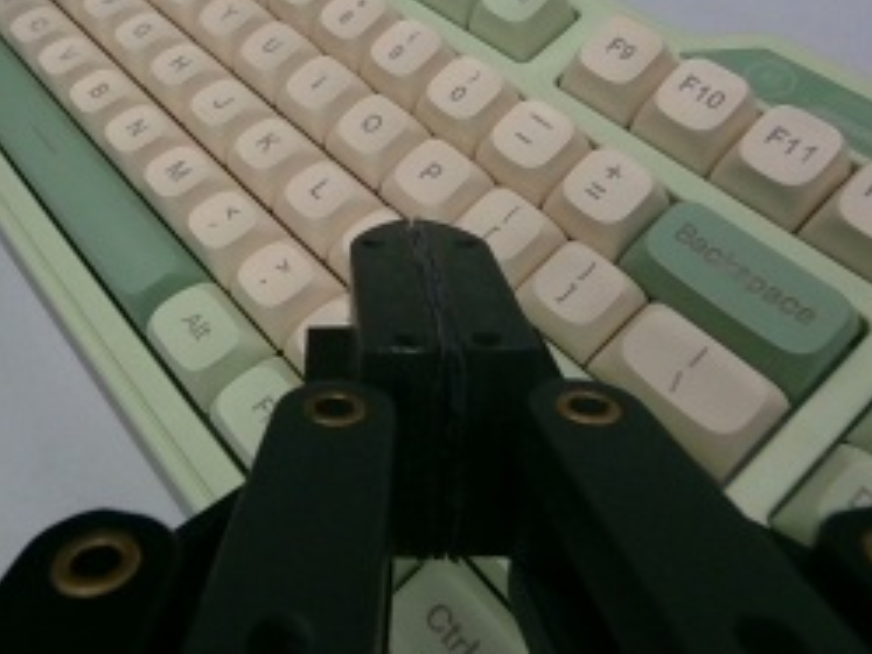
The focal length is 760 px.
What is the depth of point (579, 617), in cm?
6.0
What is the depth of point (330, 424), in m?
0.068
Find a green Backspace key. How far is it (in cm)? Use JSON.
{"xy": [737, 278], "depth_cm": 12.8}
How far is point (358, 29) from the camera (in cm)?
17.9
